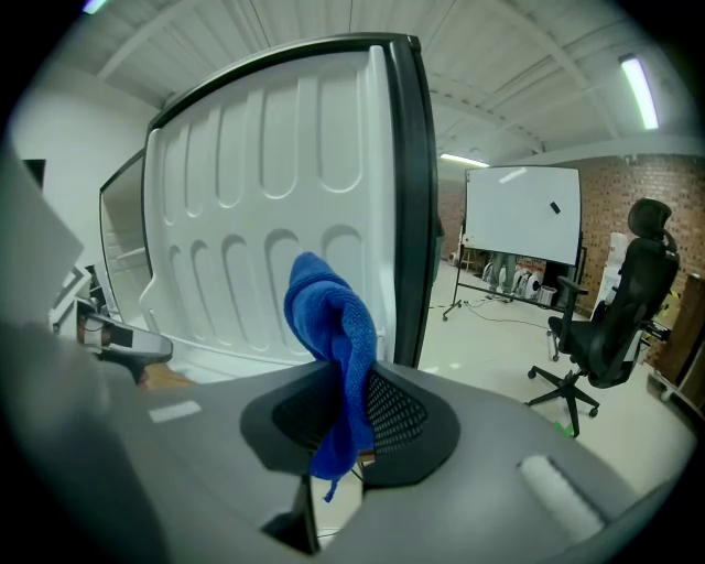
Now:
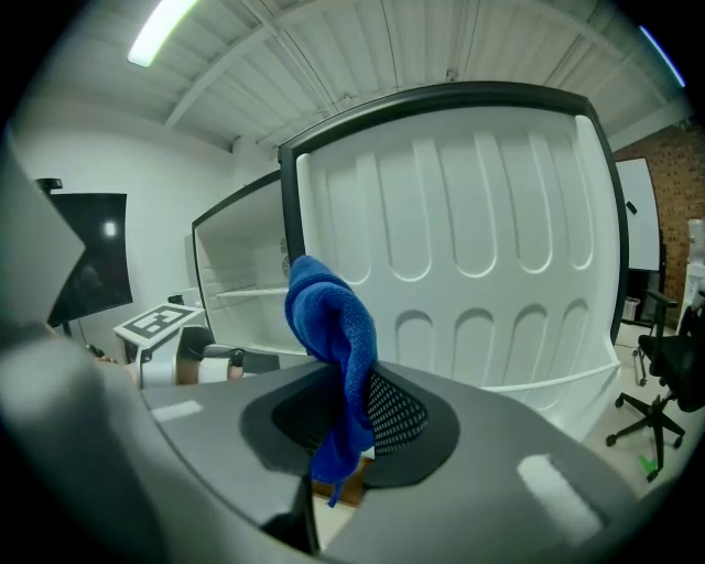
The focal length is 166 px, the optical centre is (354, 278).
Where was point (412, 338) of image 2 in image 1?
[201, 266]
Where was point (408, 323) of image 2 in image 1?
[196, 252]
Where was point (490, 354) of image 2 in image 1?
[254, 280]
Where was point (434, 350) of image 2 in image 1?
[215, 276]
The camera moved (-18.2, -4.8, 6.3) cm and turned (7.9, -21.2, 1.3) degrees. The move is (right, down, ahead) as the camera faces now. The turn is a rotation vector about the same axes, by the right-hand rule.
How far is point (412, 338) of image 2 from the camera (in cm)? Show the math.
Same point in image 1: (201, 266)
Lens distortion: too large to triangulate
Estimated depth ≈ 16.4 cm
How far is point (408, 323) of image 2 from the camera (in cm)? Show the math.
Same point in image 1: (196, 252)
Lens distortion: too large to triangulate
Estimated depth ≈ 16.3 cm
